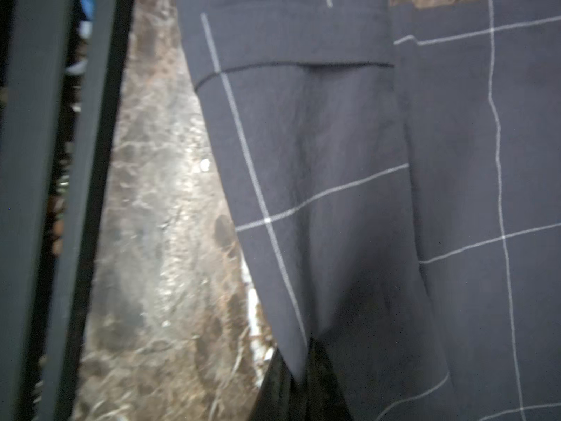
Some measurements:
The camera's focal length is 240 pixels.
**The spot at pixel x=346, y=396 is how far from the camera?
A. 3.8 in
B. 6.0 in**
A.

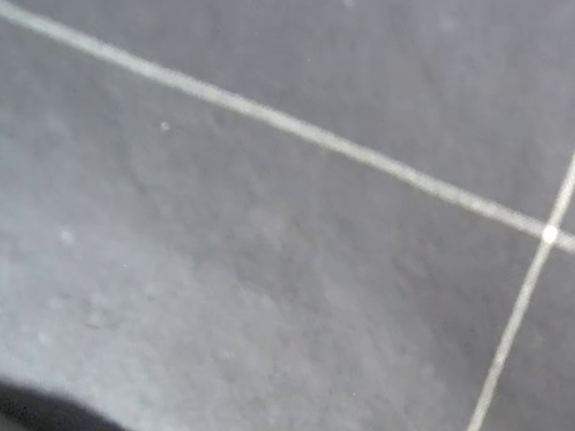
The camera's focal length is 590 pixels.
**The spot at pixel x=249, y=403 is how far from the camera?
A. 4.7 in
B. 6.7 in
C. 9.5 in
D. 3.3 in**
D.

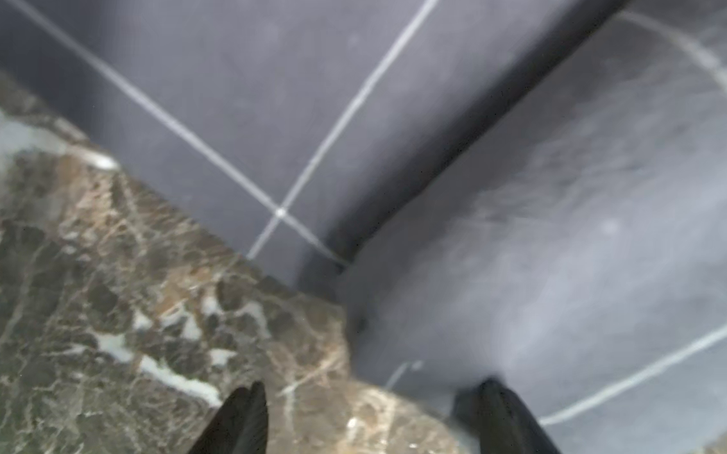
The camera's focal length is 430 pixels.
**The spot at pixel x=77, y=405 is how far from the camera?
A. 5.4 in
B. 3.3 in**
A.

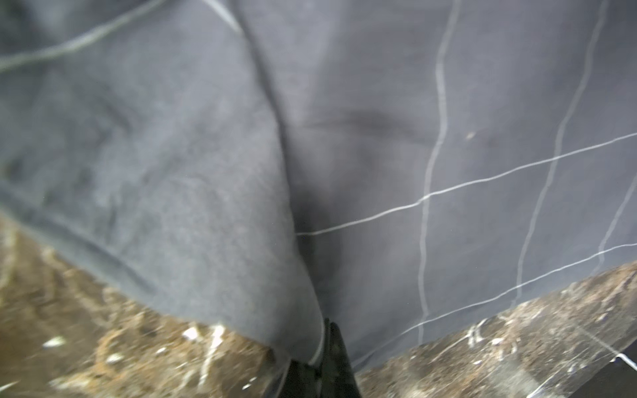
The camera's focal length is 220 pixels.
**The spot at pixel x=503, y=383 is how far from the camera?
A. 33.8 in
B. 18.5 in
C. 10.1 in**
C.

